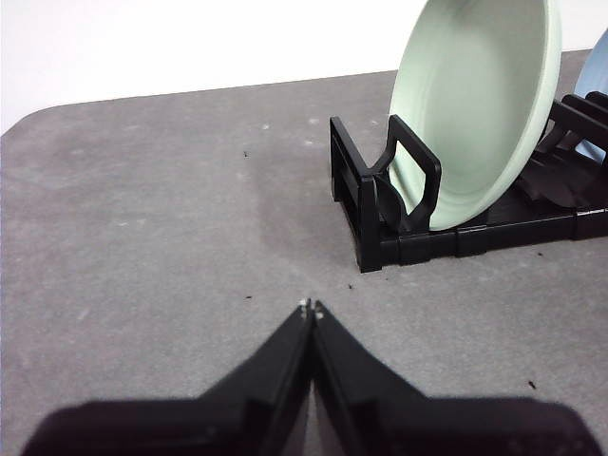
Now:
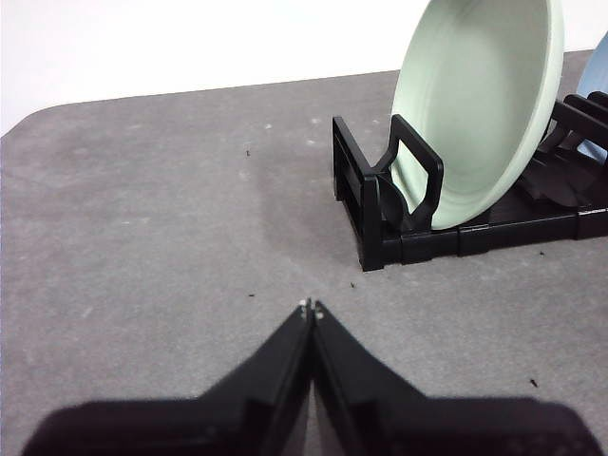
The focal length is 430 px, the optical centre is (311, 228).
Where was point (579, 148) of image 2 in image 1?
[578, 148]
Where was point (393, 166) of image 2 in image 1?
[391, 167]
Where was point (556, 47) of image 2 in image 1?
[553, 46]
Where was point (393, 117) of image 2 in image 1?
[391, 117]
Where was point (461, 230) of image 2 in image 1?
[459, 231]
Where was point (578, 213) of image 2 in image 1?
[576, 213]
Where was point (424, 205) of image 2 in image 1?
[422, 206]
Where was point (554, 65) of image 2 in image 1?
[552, 64]
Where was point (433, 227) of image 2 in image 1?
[431, 228]
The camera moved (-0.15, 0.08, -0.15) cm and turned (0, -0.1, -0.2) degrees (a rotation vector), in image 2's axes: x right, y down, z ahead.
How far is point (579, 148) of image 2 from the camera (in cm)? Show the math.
In image 1: (578, 148)
Lens distortion: small
Corrected for the turn = (578, 148) rotated by (0, 0.1, 0.2) degrees = (579, 149)
Shift in y = 149 - 148 = 1 px, too small to triangulate
Depth ~ 39.0 cm
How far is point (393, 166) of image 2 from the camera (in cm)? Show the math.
In image 1: (391, 167)
Lens distortion: small
Corrected for the turn = (391, 167) rotated by (0, 0.1, 0.2) degrees = (392, 167)
Shift in x = 392 - 393 = -1 px, too small to triangulate
Depth ~ 39.2 cm
